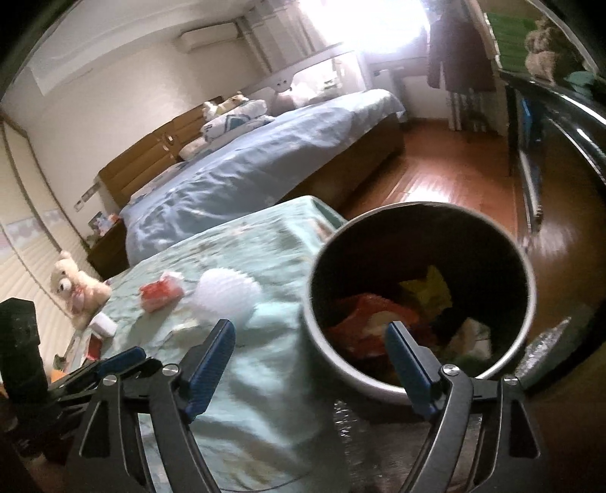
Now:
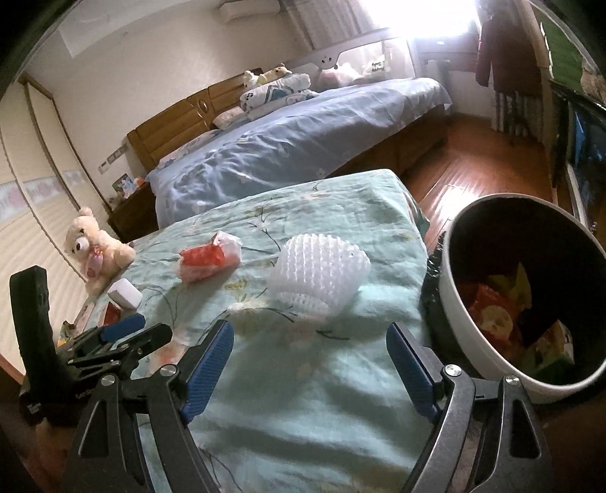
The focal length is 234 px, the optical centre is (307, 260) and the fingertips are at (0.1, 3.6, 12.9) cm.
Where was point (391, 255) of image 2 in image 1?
[285, 277]
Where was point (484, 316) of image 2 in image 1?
[373, 322]
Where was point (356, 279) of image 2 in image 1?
[244, 301]
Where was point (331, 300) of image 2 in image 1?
[230, 318]
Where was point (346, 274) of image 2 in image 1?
[234, 298]
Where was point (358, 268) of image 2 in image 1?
[244, 292]
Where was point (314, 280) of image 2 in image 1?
[214, 305]
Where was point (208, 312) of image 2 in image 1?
[161, 333]
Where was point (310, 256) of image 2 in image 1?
[210, 286]
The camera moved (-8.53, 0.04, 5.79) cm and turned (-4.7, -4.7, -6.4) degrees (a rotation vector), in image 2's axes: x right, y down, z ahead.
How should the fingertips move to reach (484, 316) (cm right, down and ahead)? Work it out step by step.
In image 1: (373, 322)
Lens distortion: too large to triangulate
Depth ≈ 16.6 cm
Right of the camera ≈ 16.3 cm
Down from the camera ≈ 5.2 cm
Offset = (right, down, depth) − fingertips = (16.3, 5.2, 16.6) − (0.1, 3.6, 12.9) = (16.2, 1.6, 3.7) cm
Would the fingertips close on that exact spot? no
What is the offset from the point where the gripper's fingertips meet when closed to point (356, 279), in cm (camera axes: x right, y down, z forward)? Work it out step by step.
In image 1: (244, 301)
Lens distortion: small
Without the rotation = (244, 301) rotated by (4.7, 4.7, 6.4) degrees = (262, 275)
Parallax in x = 262 − 356 = -94 px
Pixels from centre = 262 − 307 = -45 px
Depth = (focal length × move right − pixels from centre × move ahead) / parallax = (234 × (-8.53) − (-45) × 5.79) / (-94) = (-1996.02 − (-260.55)) / (-94) = -1735.47 / (-94) = 18.5 cm
Right of the camera = (x − centre x) × depth / focal length = (356 − 307) × 18.5 / 234 = 3.9 cm
Down from the camera = (y − centre y) × depth / focal length = (279 − 260) × 18.5 / 234 = 1.5 cm
Offset = (right, down, depth) − fingertips = (3.9, 1.5, 18.5) − (0.1, 3.6, 12.9) = (3.8, -2.1, 5.6) cm
Would the fingertips close on that exact spot? no
